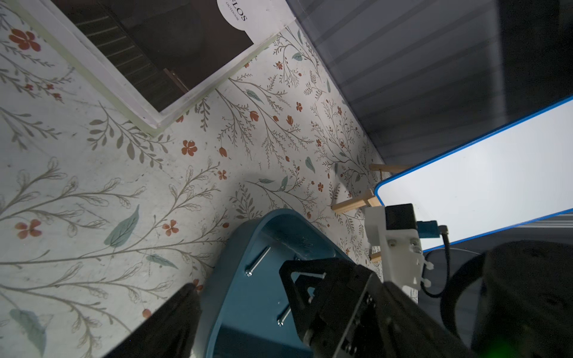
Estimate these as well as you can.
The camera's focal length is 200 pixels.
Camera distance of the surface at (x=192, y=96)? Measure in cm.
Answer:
18.2 centimetres
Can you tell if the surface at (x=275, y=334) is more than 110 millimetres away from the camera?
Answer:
yep
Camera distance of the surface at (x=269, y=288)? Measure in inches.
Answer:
10.2 inches
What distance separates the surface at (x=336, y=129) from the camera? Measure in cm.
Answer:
43.7 centimetres
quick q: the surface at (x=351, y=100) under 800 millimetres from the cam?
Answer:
yep
